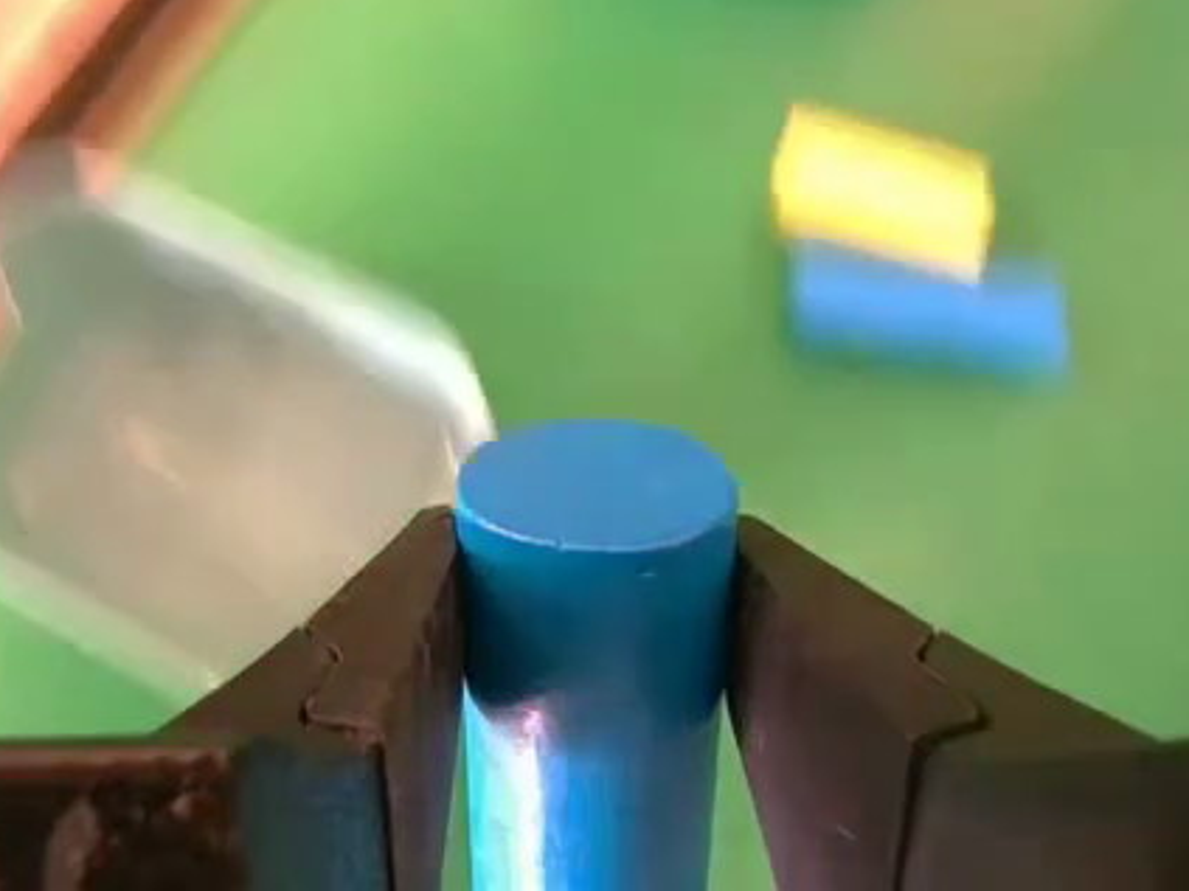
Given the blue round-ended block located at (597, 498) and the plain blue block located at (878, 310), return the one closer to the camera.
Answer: blue round-ended block
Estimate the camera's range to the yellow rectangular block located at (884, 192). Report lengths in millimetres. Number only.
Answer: 278
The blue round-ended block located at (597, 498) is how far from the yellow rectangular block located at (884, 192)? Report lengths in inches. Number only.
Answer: 9.0
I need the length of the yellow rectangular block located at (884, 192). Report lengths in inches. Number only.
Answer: 2.6
